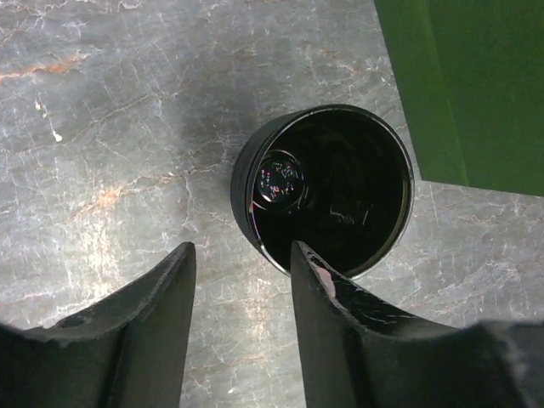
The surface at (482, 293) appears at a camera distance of 39.1 cm.
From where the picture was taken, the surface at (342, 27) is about 30.7 cm away.
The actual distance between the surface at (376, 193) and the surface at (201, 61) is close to 16.6 cm.
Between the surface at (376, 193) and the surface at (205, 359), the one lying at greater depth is the surface at (205, 359).
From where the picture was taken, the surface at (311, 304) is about 10.3 cm away.
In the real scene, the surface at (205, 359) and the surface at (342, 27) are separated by 30.4 cm, point to point.
